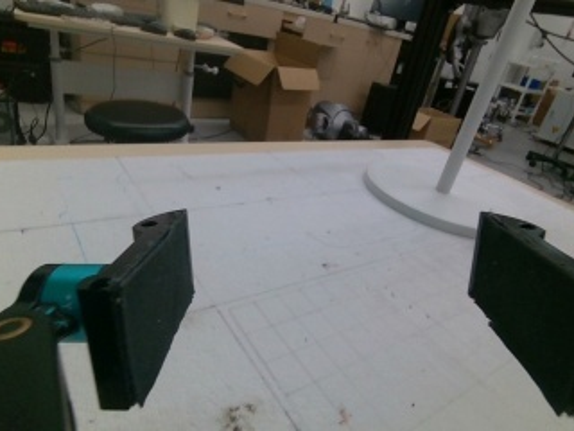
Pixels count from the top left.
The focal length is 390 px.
From where the picture was taken, the spot at <298, 78> is about 2.13 meters away.
Looking at the spot at <112, 401> and the spot at <139, 96>, the camera sits closer to the spot at <112, 401>.
The spot at <513, 97> appears at a camera distance of 4.70 meters.
The z-distance from the camera to the spot at <207, 31> is 1.63 meters.
The spot at <104, 257> appears at a camera distance of 0.28 meters.
